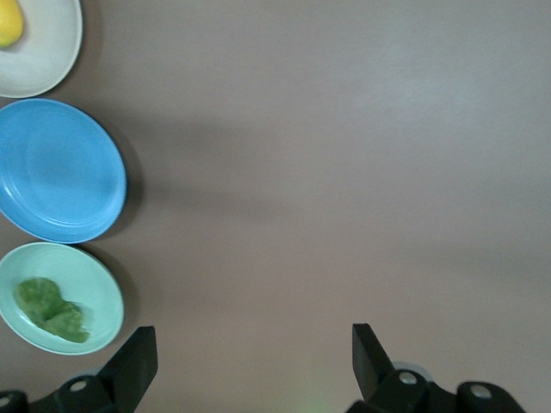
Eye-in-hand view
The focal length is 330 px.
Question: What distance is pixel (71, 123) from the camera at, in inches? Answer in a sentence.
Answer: The z-distance from the camera to pixel (71, 123) is 17.1 inches.

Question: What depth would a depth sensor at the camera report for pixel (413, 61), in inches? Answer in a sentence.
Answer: The distance from the camera to pixel (413, 61) is 16.0 inches.

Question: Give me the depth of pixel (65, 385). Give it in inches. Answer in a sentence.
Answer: From the viewpoint of this photo, pixel (65, 385) is 4.1 inches away.

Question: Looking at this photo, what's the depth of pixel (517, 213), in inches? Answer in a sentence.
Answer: Along the camera's viewing axis, pixel (517, 213) is 18.0 inches out.

